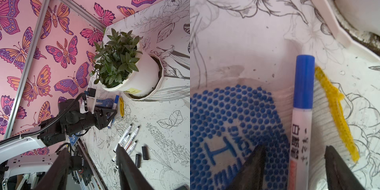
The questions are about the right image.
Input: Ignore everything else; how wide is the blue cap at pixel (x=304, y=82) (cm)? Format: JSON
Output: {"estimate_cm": 1.3}
